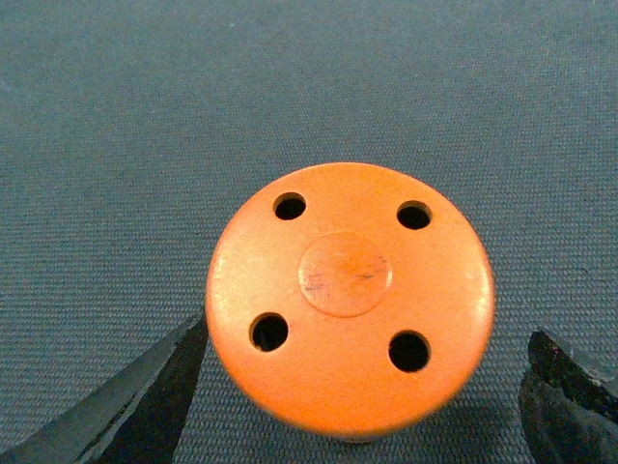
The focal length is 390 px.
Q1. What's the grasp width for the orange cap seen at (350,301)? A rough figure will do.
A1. Around 5 cm across.

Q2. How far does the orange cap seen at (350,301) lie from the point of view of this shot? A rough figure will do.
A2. The depth is 7 cm.

